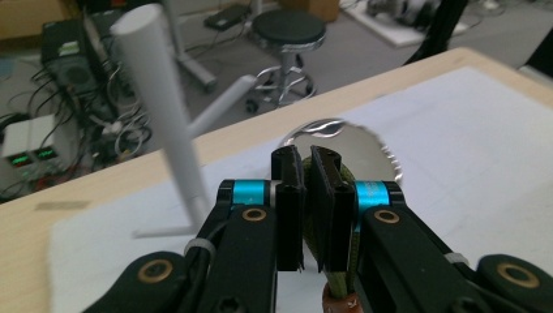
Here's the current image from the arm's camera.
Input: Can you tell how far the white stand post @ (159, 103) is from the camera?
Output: The white stand post @ (159, 103) appears at a camera distance of 14 cm.
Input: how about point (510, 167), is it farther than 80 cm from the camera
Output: No.
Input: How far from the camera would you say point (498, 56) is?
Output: The distance from the camera to point (498, 56) comes out to 200 cm.
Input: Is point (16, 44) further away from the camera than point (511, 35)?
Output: No.
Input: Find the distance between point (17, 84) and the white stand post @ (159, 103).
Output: The Euclidean distance from point (17, 84) to the white stand post @ (159, 103) measures 203 cm.
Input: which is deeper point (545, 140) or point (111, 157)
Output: Ranking point (545, 140) and point (111, 157) by depth, the farther comes out as point (111, 157).
